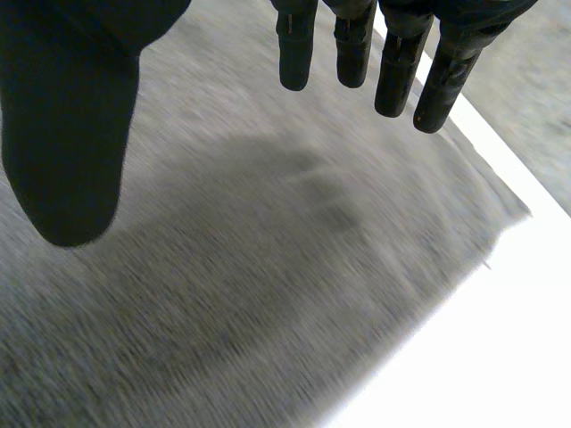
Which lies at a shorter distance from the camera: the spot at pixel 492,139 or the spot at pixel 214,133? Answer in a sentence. The spot at pixel 214,133 is the nearer one.
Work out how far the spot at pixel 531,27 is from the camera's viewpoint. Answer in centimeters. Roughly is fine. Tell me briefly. About 54 cm from the camera.
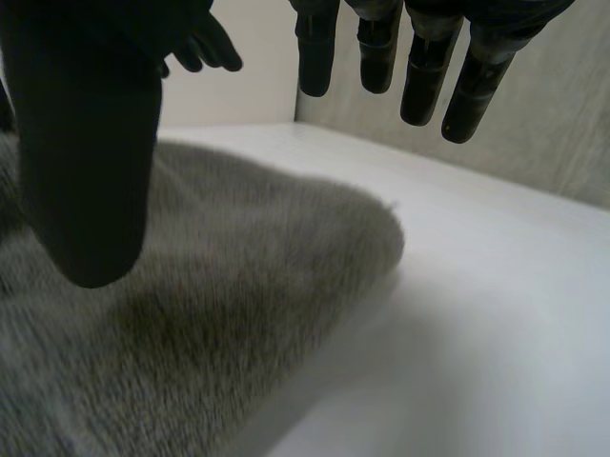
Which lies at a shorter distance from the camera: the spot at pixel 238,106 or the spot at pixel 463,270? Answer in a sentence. The spot at pixel 463,270 is the nearer one.
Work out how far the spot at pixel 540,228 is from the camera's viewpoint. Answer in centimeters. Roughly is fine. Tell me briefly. About 40 cm from the camera.
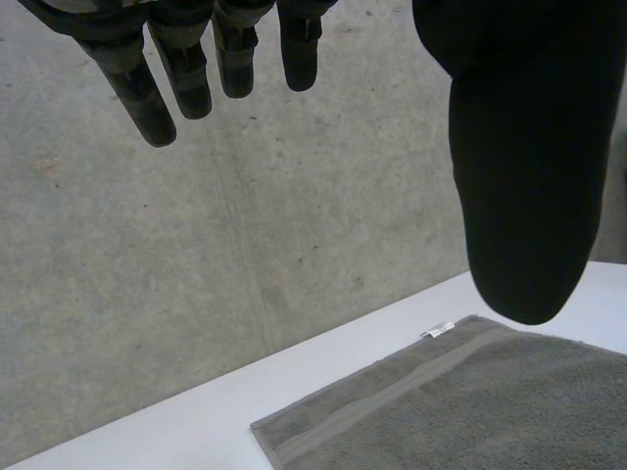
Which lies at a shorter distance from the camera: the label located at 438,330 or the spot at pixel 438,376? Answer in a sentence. The spot at pixel 438,376 is the nearer one.
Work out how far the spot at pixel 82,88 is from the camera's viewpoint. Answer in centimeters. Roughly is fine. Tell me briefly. About 57 cm from the camera.
